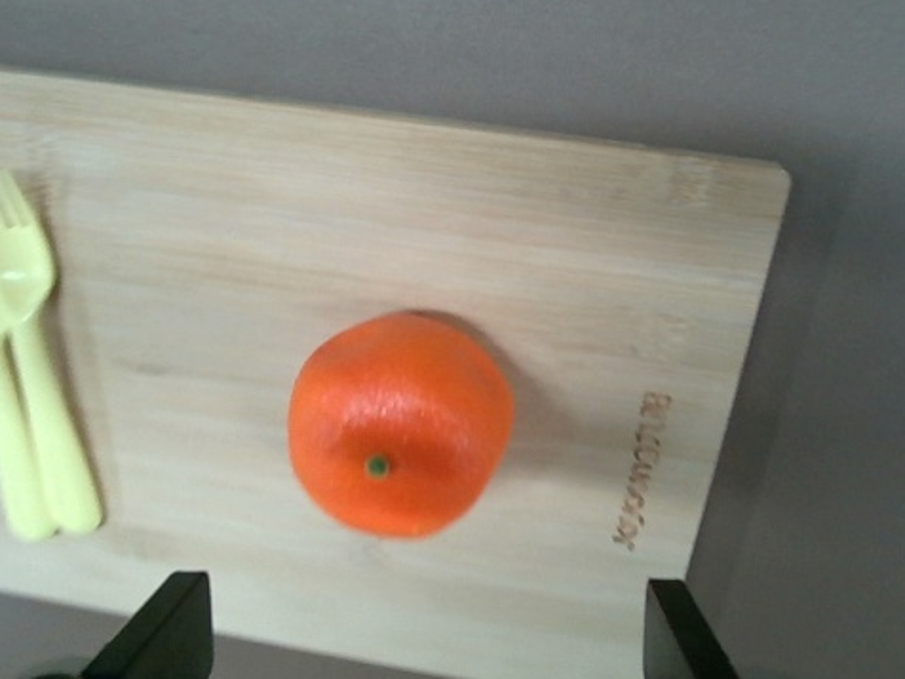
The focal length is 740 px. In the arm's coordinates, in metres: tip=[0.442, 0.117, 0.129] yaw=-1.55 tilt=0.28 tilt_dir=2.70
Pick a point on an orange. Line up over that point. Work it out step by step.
Orange: at (402, 426)
Going straight down, the gripper lands at: (471, 459)
Gap right in the image: about -0.021 m
Gap up in the image: about 0.012 m
Image right, in the arm's axes = (cos(yaw), sin(yaw)) = (cos(-1.55), sin(-1.55)) = (0.021, -1.000)
Image up, in the arm's axes = (-sin(yaw), cos(yaw)) = (1.000, 0.021)
Move = gap right * image right + gap up * image up = -0.021 * (0.021, -1.000) + 0.012 * (1.000, 0.021) = (0.012, 0.021) m
New position = tip + move = (0.442, 0.117) + (0.012, 0.021) = (0.454, 0.138) m
Distance to move = sqrt(0.012^2 + 0.021^2) = 0.024 m
Lined up already (within 0.02 m)? 0.024 >= 0.02, so no
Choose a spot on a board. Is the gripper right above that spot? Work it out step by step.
Board: at (337, 200)
Going straight down, the gripper lands at: (471, 459)
Gap right in the image: about -0.051 m
Gap up in the image: about 0.074 m
Image right, in the arm's axes = (cos(yaw), sin(yaw)) = (cos(-1.55), sin(-1.55)) = (0.021, -1.000)
Image up, in the arm's axes = (-sin(yaw), cos(yaw)) = (1.000, 0.021)
Move = gap right * image right + gap up * image up = -0.051 * (0.021, -1.000) + 0.074 * (1.000, 0.021) = (0.073, 0.053) m
New position = tip + move = (0.442, 0.117) + (0.073, 0.053) = (0.515, 0.170) m
Distance to move = sqrt(0.073^2 + 0.053^2) = 0.090 m
Lined up (within 0.02 m)? 0.090 >= 0.02, so no
